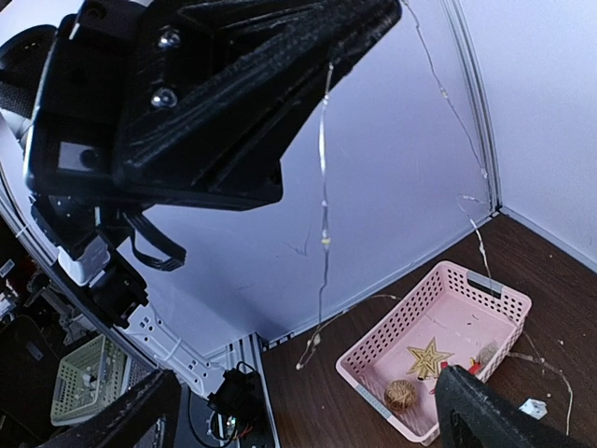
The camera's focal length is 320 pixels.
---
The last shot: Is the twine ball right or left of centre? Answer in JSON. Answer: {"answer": "right"}
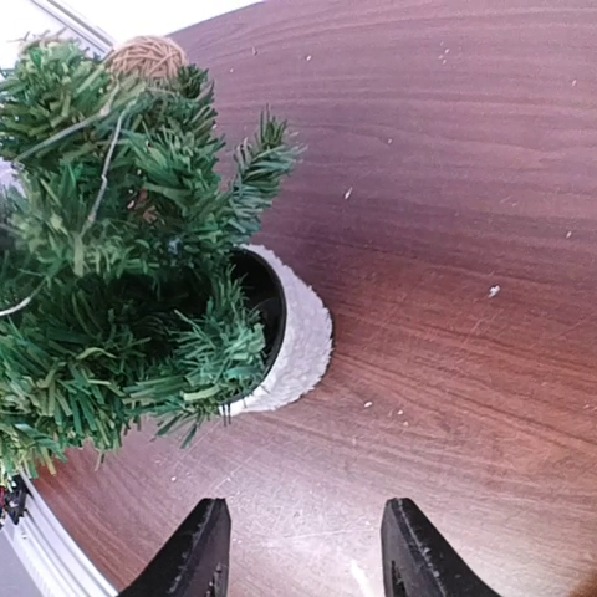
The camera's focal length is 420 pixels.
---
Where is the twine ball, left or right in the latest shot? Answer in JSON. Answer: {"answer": "left"}
